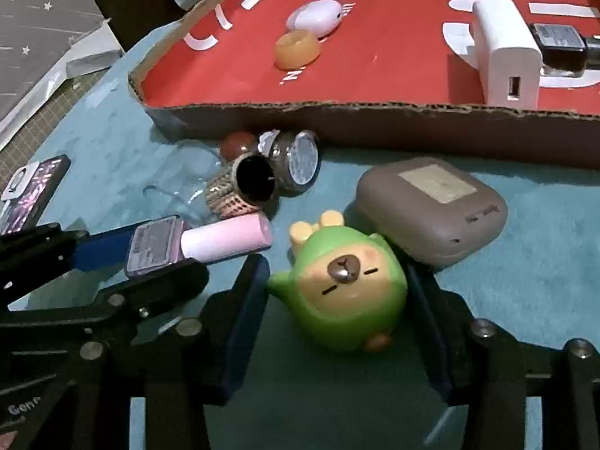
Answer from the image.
Q1. Looking at the green bear-faced toy, how wide is it in centimeters? Number only.
A1. 3.8

Q2. Which is farther from the spot the photo was taken from, the green bear-faced toy or the white power adapter?
A2. white power adapter

Q3. What's the camera's distance to the dark nail polish bottle in centimeters? Number only.
A3. 15.2

Q4. Estimate the camera's range to the grey-brown rounded case. Answer in centimeters. Number only.
A4. 10.2

Q5. Compute the norm of the vector from the dark nail polish bottle located at [579, 52] to the green bear-faced toy located at [348, 294]. Answer in centimeters. Number only.
A5. 18.1

